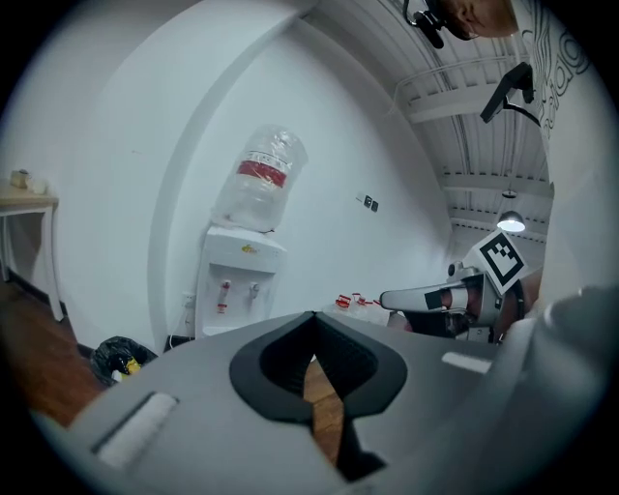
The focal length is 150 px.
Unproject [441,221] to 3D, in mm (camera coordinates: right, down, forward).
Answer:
(2752, -492, 2438)

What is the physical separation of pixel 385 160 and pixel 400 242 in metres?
0.94

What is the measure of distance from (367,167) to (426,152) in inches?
56.43

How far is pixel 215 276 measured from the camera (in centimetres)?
44.0

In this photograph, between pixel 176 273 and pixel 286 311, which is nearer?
pixel 176 273

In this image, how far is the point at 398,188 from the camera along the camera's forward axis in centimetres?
139.8

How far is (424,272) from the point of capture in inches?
90.46

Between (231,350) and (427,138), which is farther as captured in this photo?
(427,138)

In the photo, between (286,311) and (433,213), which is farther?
(433,213)

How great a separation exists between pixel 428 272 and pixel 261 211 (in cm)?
334.4

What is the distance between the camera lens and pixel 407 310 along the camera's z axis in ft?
0.45

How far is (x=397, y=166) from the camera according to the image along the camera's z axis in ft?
4.37

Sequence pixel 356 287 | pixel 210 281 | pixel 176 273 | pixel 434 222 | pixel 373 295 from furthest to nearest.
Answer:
pixel 434 222, pixel 373 295, pixel 356 287, pixel 176 273, pixel 210 281

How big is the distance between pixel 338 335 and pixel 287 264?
860 mm

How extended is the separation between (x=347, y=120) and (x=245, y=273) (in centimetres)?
127.7

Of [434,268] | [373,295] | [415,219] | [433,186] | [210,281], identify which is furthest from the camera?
[434,268]

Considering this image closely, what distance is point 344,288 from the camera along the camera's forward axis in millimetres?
1240

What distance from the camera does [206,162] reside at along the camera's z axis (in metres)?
0.57

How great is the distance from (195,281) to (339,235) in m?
0.98

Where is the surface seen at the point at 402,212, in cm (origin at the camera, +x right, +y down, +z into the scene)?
(107.6, -38.6, 151.3)

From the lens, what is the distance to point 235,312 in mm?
522

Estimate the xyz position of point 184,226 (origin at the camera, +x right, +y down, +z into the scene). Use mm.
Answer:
(-612, -90, 578)

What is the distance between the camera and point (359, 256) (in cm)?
125.3
